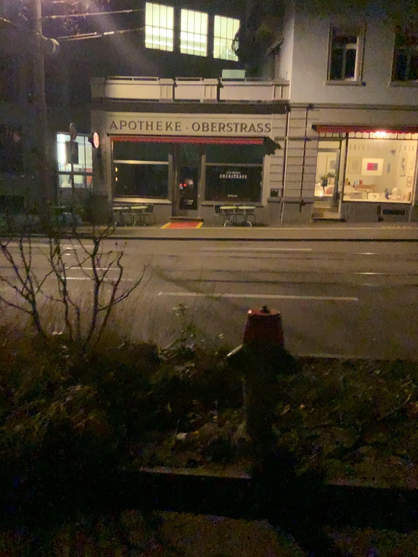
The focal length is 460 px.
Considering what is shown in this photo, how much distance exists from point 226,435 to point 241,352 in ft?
1.66

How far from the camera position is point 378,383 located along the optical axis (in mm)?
3143

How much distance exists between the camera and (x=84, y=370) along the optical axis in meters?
3.01

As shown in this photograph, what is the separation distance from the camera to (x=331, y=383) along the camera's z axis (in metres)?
3.19

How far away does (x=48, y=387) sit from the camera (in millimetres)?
2916

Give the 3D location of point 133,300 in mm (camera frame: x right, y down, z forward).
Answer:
(-572, 212, 3525)

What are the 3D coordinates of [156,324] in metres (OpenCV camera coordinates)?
(-0.39, 0.39, 3.48)

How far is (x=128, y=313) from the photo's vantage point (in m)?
3.51

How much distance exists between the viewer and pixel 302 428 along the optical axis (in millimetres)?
2629

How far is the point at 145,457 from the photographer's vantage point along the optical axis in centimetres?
244

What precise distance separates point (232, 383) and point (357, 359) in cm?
113

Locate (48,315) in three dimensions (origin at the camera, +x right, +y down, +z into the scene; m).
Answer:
(-1.15, 0.31, 3.34)

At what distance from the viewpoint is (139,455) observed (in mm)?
2447

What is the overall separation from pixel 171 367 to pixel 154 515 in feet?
3.90

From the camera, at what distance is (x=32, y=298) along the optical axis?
2969 millimetres
